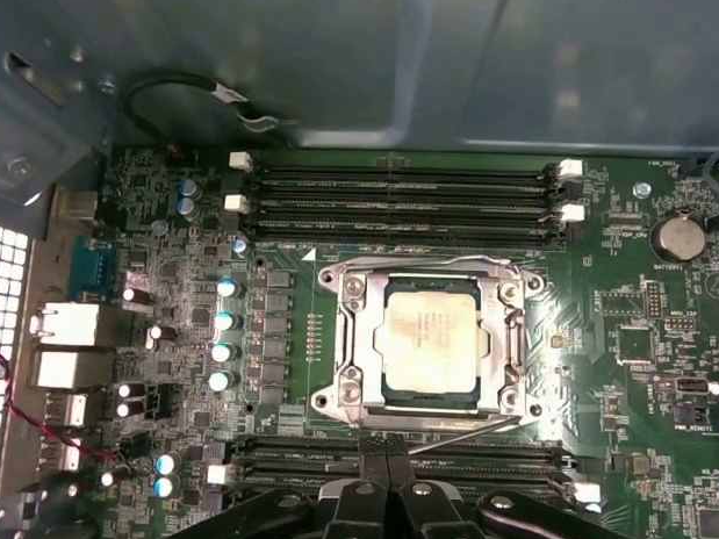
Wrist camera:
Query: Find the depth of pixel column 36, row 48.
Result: Estimated at 144 millimetres.
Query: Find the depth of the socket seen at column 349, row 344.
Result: Estimated at 203 millimetres.
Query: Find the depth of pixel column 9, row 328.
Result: Estimated at 172 millimetres.
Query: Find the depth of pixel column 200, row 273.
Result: Estimated at 215 millimetres.
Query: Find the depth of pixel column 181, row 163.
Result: Estimated at 225 millimetres.
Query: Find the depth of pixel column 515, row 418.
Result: Estimated at 198 millimetres.
